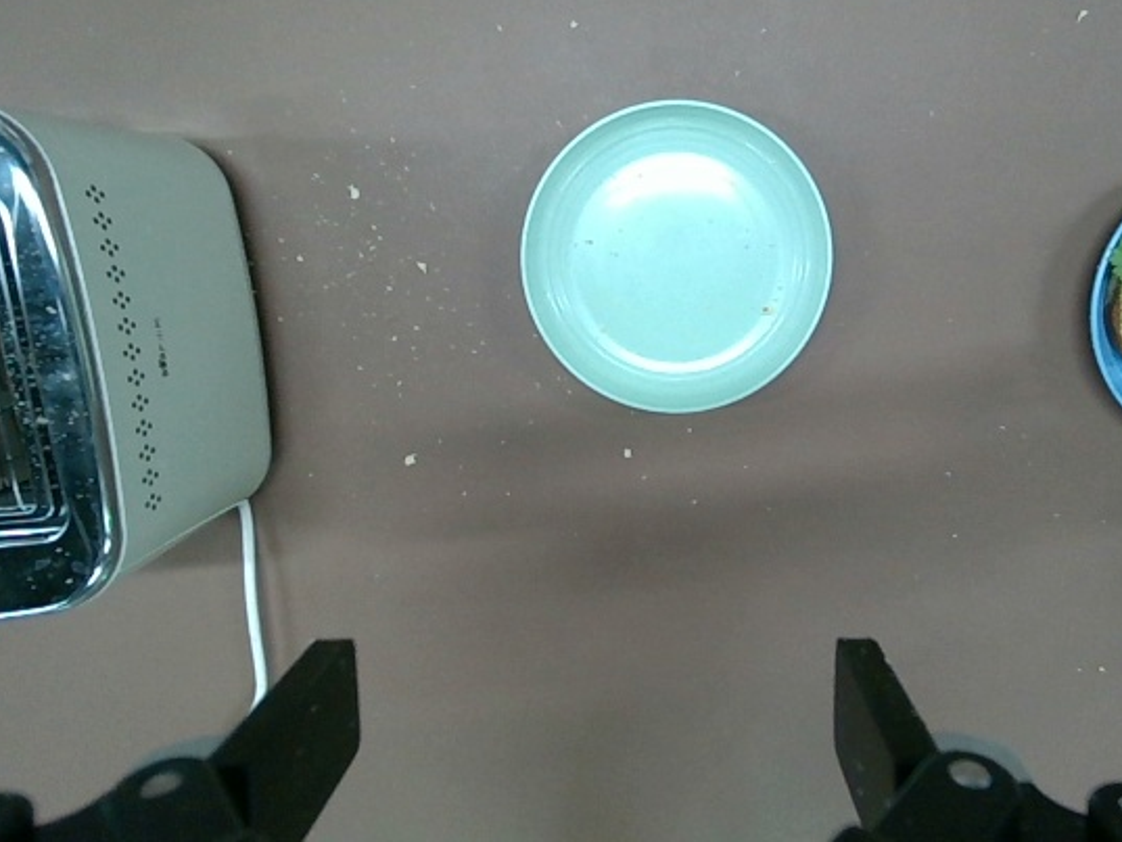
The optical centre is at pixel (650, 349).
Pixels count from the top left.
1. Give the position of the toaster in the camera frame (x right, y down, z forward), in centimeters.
(-25.7, 1.8, 39.0)
